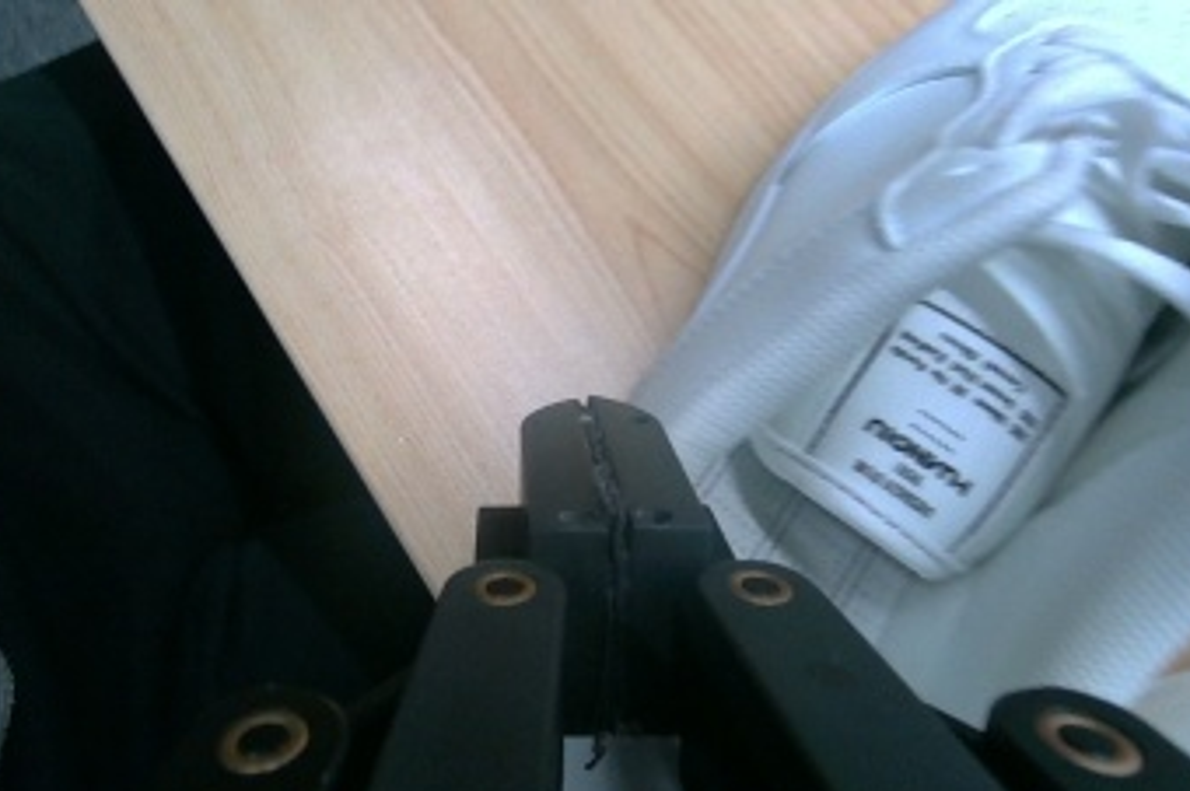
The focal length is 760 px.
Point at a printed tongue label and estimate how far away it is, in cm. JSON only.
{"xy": [946, 411], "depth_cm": 16.8}
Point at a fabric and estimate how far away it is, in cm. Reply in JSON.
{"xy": [12, 288], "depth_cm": 26.1}
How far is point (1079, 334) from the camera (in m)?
0.162
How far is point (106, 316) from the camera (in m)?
0.273
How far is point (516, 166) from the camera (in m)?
0.220
